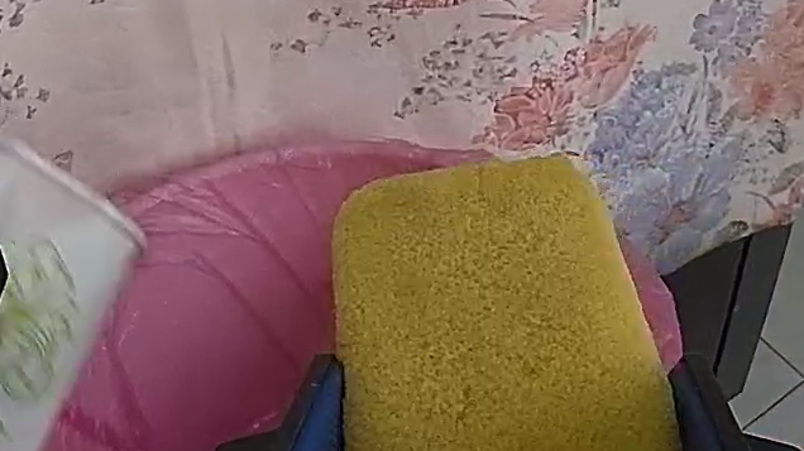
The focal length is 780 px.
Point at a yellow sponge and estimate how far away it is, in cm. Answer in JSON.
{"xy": [502, 363], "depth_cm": 11.1}
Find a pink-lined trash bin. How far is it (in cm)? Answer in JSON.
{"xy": [199, 198], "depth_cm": 30.2}
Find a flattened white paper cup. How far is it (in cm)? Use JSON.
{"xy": [22, 337], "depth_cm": 15.3}
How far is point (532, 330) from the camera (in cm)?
11.4
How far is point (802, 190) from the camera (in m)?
0.611
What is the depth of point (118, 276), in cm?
17.4
